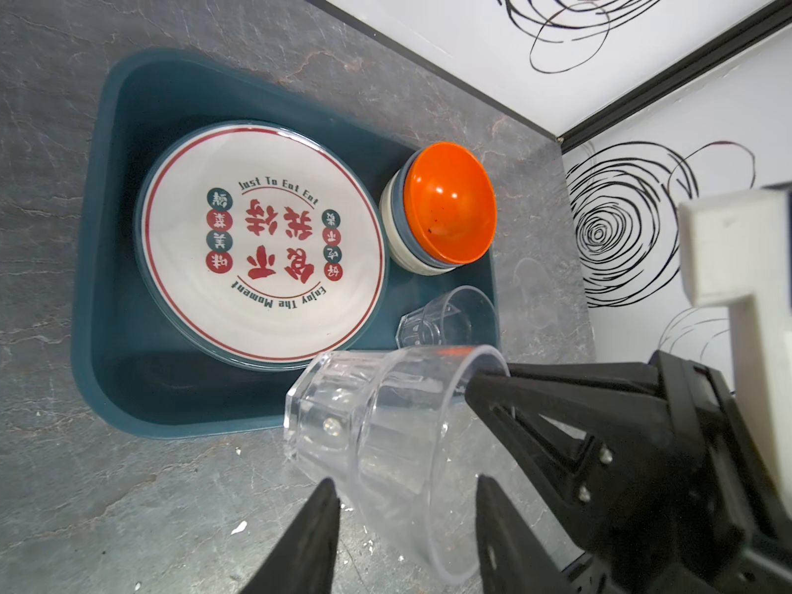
Is the lettered plate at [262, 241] positioned to the left or right of the gripper in this frame? Tell me briefly. Answer: Left, I think.
Quick one: fingertip distance to the plastic bin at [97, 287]? Round it. Tell me briefly. Answer: Something like 0.21 metres.
Is the orange bowl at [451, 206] located at the right of the gripper, in this picture? Return a boolean. Answer: True
With 0.2 metres more along my pointing direction, would I still be short of the orange bowl? Return a boolean. Answer: True
